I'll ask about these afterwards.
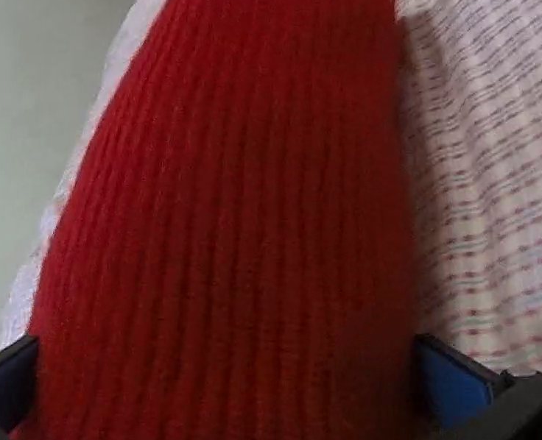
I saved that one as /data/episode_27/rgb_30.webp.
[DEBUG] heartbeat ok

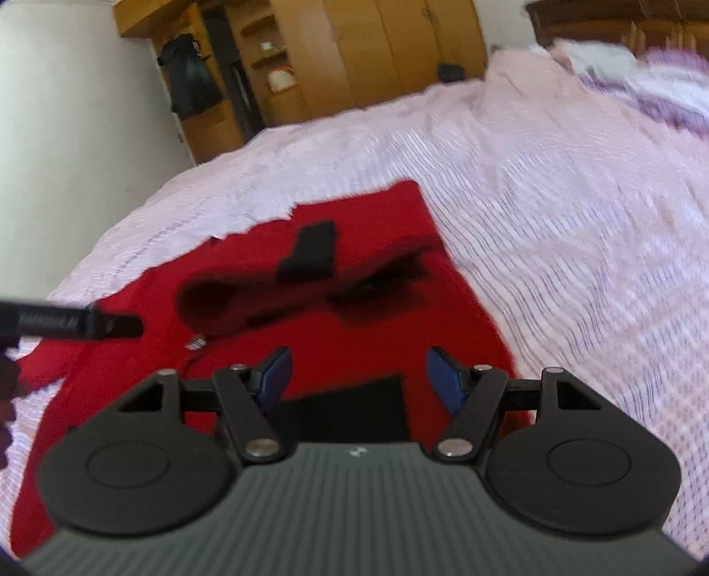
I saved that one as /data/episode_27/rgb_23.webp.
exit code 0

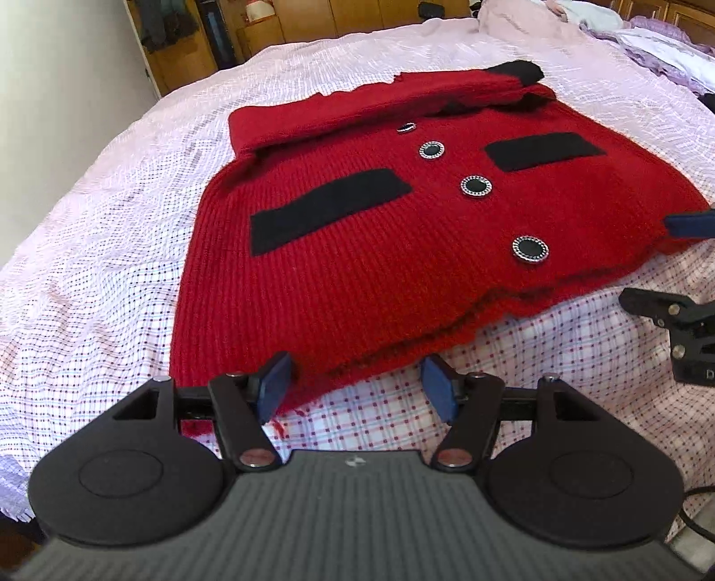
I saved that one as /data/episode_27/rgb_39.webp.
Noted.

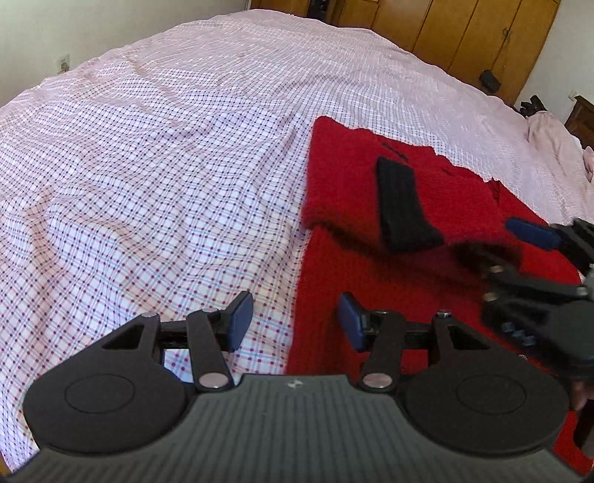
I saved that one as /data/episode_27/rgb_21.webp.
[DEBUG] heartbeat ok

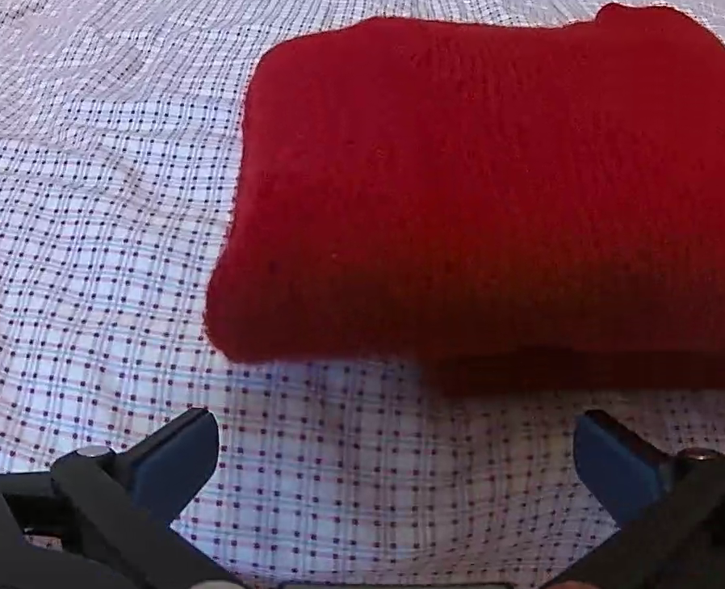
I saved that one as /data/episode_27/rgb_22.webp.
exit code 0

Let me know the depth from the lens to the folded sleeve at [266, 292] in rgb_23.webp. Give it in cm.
It's about 24.1 cm away.
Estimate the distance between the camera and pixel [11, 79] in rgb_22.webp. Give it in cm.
Maybe 34.1 cm.
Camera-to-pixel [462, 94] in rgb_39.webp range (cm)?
33.3 cm or so.
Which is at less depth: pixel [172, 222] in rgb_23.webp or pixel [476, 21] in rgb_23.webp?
Pixel [172, 222] in rgb_23.webp is nearer the lens.
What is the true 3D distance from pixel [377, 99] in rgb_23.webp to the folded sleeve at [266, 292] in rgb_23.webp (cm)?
Around 259.4 cm.
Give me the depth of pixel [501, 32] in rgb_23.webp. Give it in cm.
171.2 cm.
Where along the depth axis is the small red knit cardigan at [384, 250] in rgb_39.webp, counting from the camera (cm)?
I'd say 19.3 cm.
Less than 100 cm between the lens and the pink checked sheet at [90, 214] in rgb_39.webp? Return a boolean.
true
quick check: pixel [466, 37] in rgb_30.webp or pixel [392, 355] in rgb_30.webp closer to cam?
The closer one is pixel [392, 355] in rgb_30.webp.
